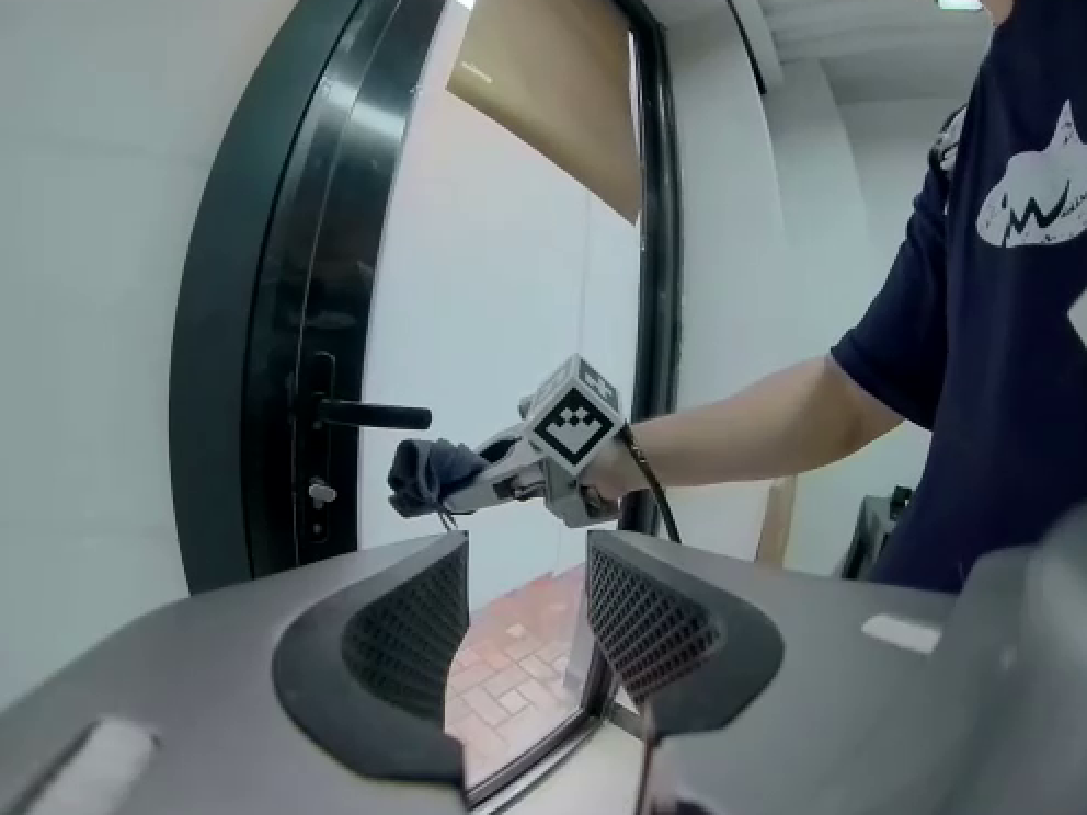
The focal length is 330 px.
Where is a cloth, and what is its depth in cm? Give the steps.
Location: (426, 472)
Endpoints: (388, 478), (470, 478)
Apparent span = 470 - 388 = 82 px
Actual span ≈ 8.1 cm
Distance = focal length * actual span / apparent span = 330 * 8.1 / 82 = 32.6 cm
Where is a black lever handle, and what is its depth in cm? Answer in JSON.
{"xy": [338, 412], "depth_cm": 29.8}
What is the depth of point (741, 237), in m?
0.762
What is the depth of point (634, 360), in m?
0.820
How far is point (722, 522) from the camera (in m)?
0.776
